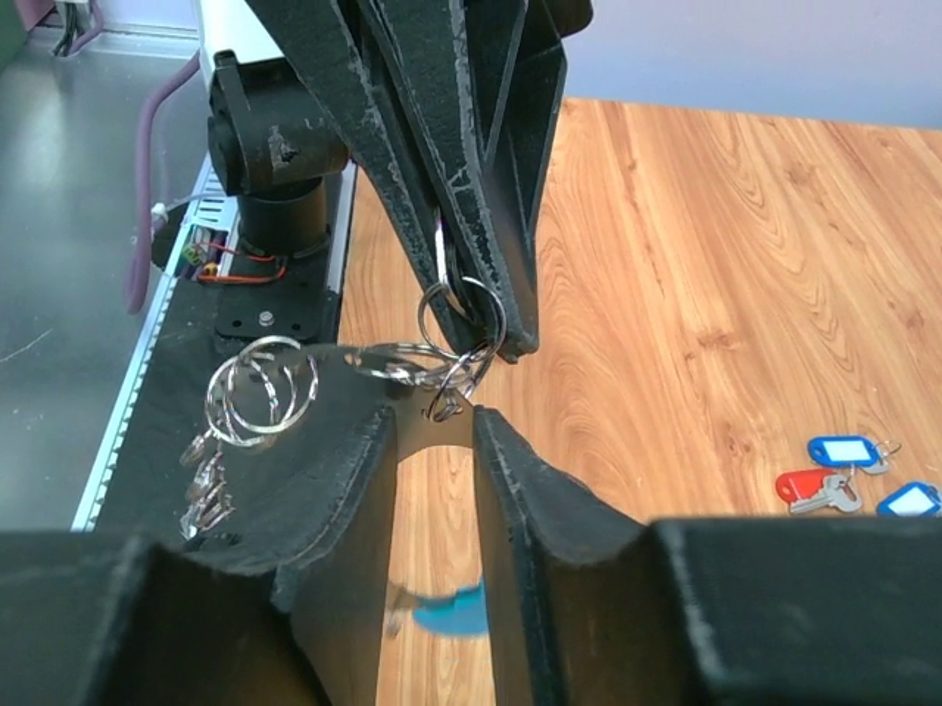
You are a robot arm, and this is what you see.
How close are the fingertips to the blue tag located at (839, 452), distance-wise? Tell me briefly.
Measured at the fingertips, my distance to the blue tag located at (839, 452) is 38.8 cm.
